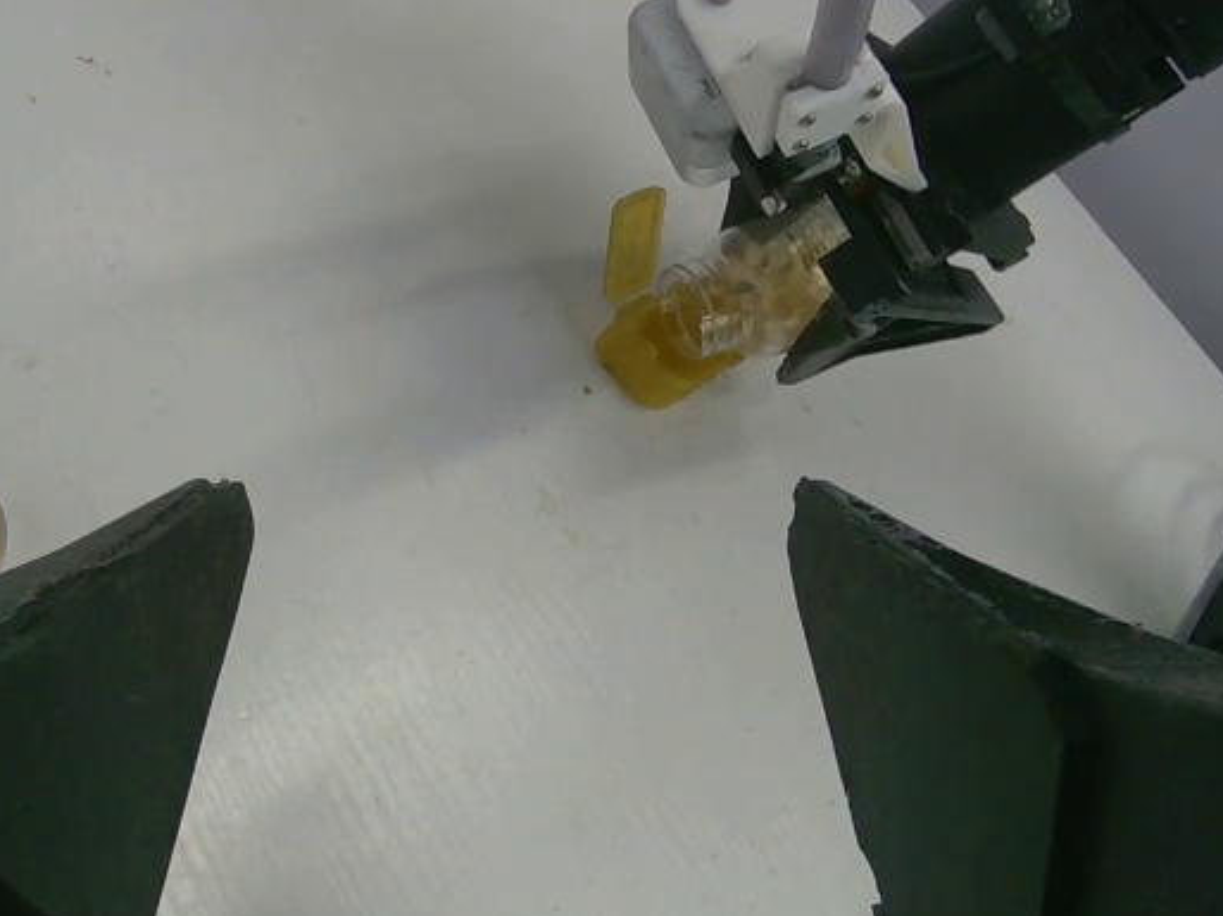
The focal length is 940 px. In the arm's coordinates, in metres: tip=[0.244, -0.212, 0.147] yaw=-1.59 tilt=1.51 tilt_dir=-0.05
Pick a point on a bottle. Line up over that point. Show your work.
Bottle: pixel (736, 300)
Where the gripper would land: (291, 709)
Offset right in the picture ≈ 0.123 m
Offset up in the picture ≈ 0.146 m
Picture right, in the arm's axes = (cos(yaw), sin(yaw)) = (cos(-1.59), sin(-1.59)) = (-0.019, -1.000)
Picture up, in the arm's axes = (-sin(yaw), cos(yaw)) = (1.000, -0.019)
Move = offset right × picture right + offset up × picture up = 0.123 × (-0.019, -1.000) + 0.146 × (1.000, -0.019) = (0.144, -0.126) m
Goal = tip + move = (0.244, -0.212) + (0.144, -0.126) = (0.388, -0.338) m
Distance to move = √(0.144² + (-0.126)²) = 0.191 m
Already lined up (within 0.02 m)? 0.191 ≥ 0.02, so no
